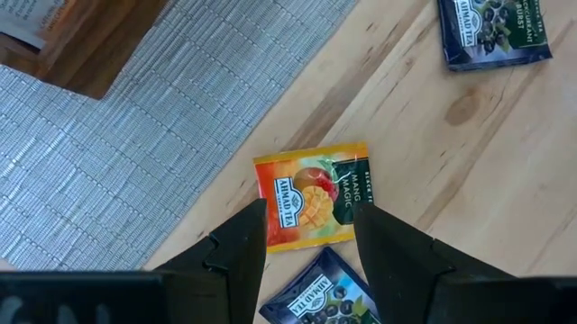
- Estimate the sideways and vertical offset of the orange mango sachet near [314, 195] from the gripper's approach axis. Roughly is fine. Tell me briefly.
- Shift 5 millimetres right and 29 millimetres down.
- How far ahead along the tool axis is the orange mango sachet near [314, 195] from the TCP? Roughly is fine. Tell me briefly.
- Around 77 millimetres to go.
